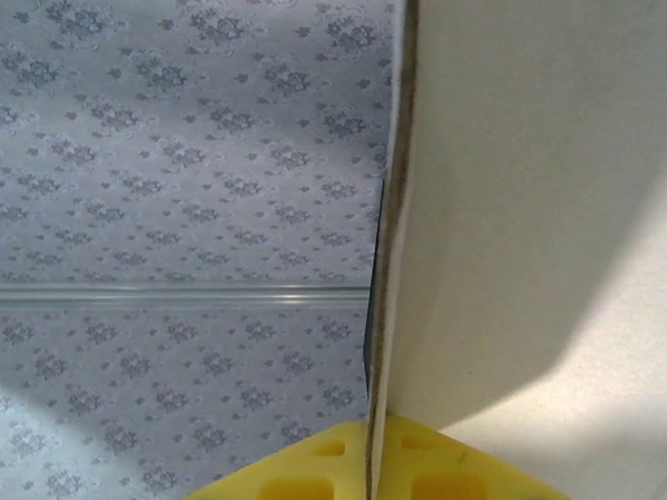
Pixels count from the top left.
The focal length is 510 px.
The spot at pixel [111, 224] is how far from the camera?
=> 75.1 cm
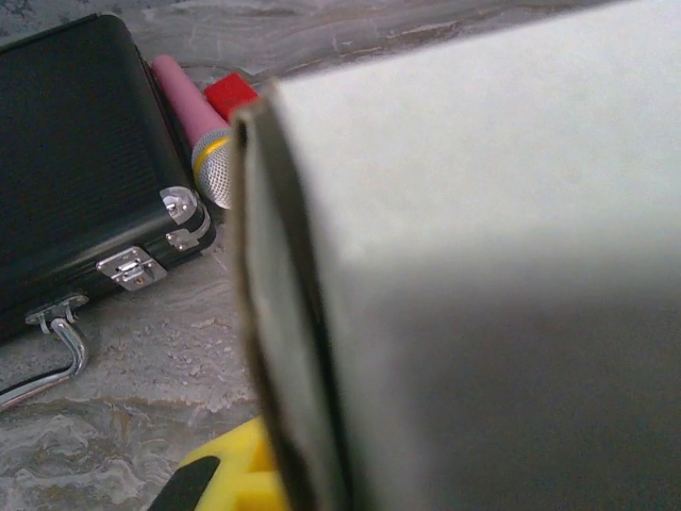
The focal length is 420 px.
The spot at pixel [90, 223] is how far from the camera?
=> 22.9 cm
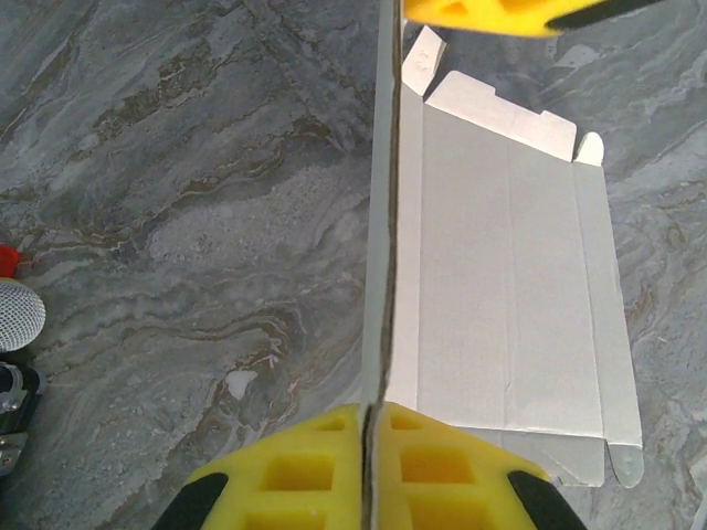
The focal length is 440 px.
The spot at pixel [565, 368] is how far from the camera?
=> 26.8 cm
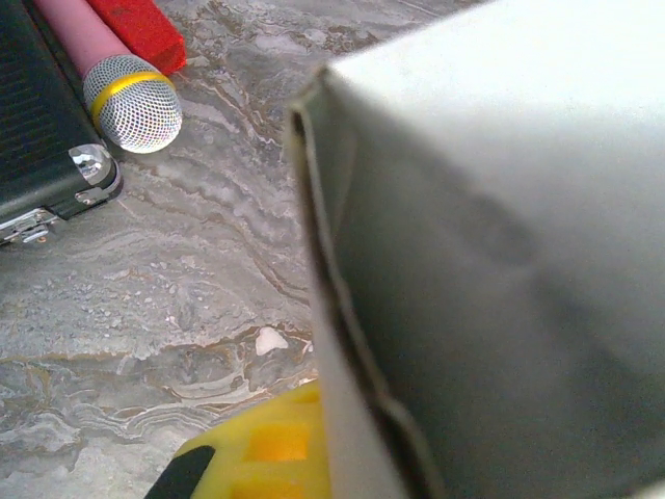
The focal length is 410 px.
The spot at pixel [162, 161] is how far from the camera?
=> 27.4 cm
